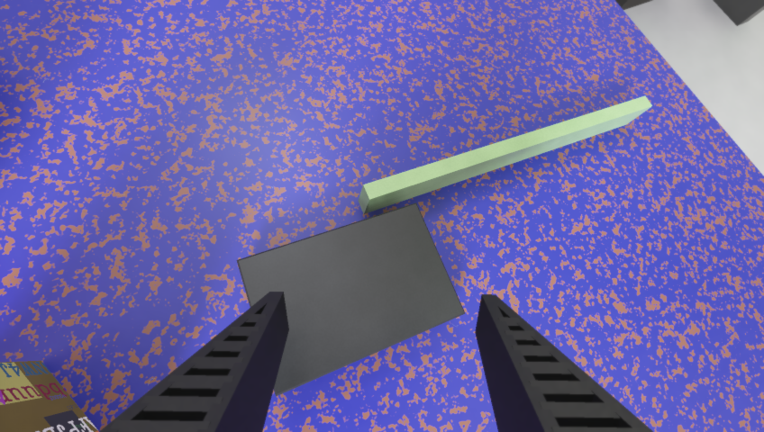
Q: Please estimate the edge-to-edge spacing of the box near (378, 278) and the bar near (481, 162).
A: 0.3 inches
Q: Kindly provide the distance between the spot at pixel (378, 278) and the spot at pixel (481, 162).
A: 3.3 inches
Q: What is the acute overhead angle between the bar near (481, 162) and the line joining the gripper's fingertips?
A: 24°
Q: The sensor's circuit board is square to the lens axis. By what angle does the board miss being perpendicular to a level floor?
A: 67°
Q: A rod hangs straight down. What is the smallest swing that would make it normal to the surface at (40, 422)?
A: 90°
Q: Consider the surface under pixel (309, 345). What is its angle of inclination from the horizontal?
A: 0°
